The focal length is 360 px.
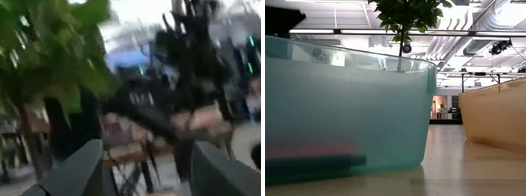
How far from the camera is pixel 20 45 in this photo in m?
0.309

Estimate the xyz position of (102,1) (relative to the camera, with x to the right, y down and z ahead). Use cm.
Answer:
(-2.7, -9.1, 33.6)

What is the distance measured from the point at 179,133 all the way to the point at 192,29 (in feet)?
0.729

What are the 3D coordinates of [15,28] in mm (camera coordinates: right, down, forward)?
(-98, -60, 302)

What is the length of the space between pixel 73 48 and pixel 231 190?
270mm

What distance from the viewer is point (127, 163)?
70.10 inches

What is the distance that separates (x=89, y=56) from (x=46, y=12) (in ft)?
0.191

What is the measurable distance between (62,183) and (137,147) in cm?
180.5

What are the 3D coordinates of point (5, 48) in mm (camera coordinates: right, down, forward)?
(-108, -42, 303)

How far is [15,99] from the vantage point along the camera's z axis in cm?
33.5

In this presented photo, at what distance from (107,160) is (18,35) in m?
1.499

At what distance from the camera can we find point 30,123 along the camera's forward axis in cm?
35.2

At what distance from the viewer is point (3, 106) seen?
33.4 cm

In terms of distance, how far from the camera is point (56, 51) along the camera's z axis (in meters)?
0.321

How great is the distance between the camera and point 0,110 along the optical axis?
0.335 m

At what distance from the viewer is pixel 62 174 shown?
3.13 inches

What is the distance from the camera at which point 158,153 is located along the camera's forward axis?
1.808 m
